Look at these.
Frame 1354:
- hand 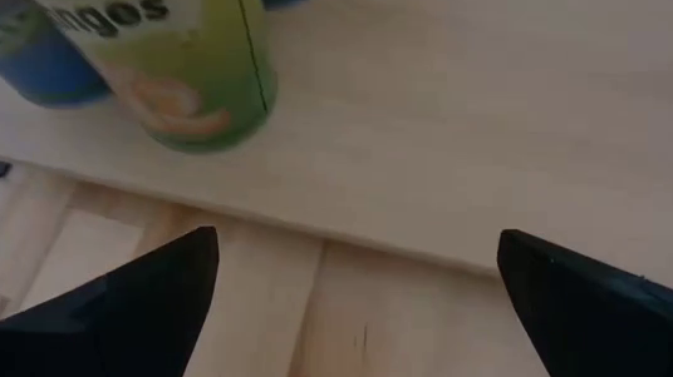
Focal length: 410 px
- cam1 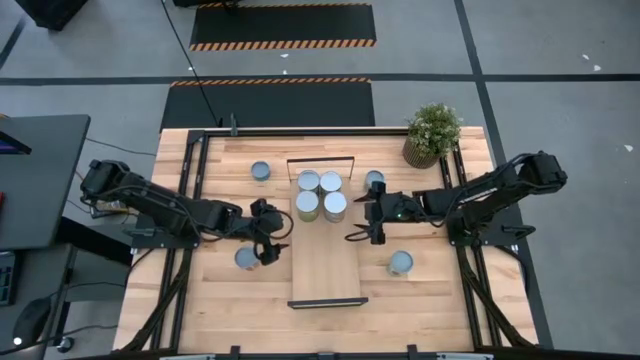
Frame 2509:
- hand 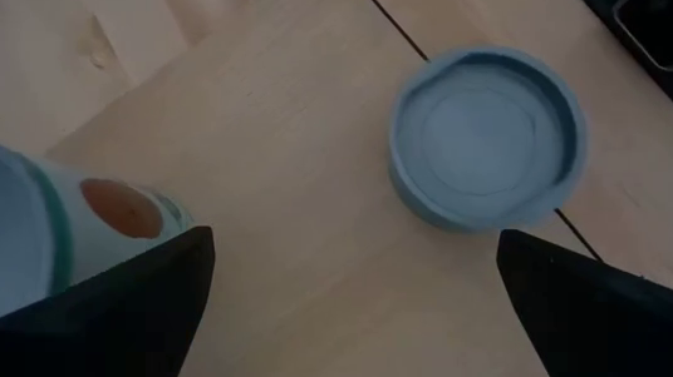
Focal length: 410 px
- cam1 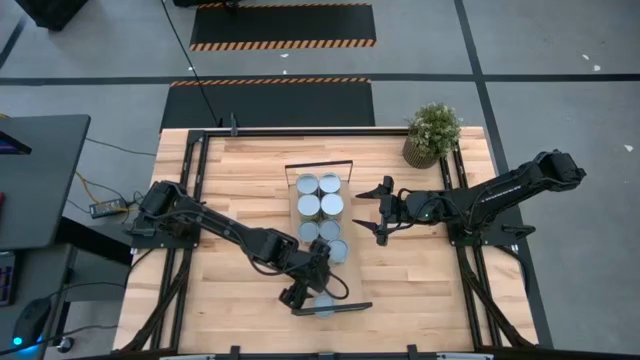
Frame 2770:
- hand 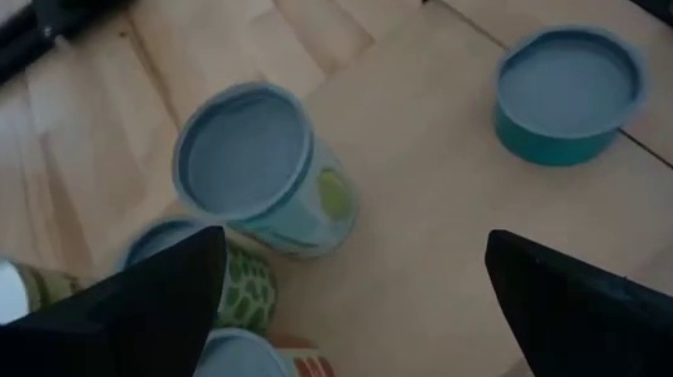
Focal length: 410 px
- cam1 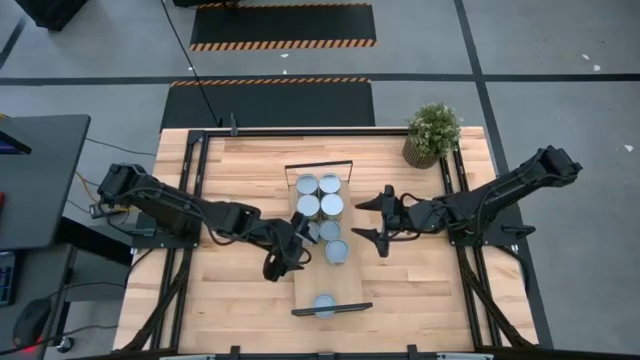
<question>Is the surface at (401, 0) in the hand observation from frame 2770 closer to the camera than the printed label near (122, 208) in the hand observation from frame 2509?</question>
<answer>No.</answer>
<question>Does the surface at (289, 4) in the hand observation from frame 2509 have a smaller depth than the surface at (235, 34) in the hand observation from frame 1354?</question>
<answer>No.</answer>
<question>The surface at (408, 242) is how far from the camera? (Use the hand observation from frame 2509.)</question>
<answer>7.0 in.</answer>
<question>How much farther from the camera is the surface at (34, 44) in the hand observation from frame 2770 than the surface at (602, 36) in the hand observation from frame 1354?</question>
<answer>9.5 in.</answer>
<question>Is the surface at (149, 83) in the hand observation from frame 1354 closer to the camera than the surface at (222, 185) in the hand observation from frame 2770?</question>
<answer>Yes.</answer>
